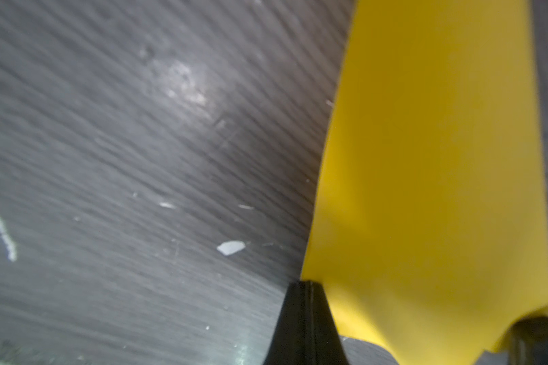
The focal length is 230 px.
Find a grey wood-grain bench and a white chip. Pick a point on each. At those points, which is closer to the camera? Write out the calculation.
Grey wood-grain bench: at (108, 131), depth ≈ 5.5 cm
White chip: at (230, 248), depth ≈ 8.0 cm
Comparison: 5.5 < 8.0
Answer: grey wood-grain bench
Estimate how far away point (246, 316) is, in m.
0.104
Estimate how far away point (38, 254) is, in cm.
7.5
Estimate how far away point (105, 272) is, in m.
0.082
